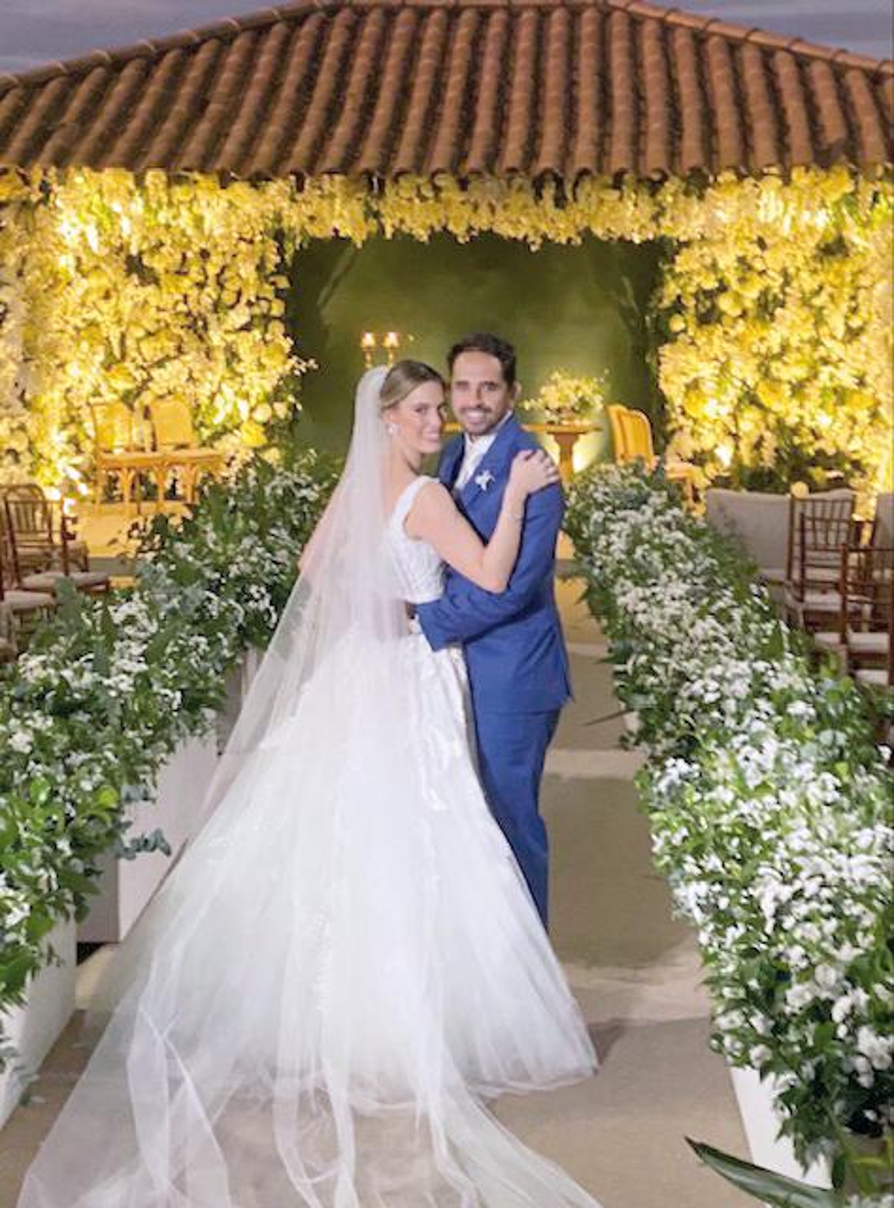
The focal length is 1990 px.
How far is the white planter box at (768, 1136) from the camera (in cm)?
373.2
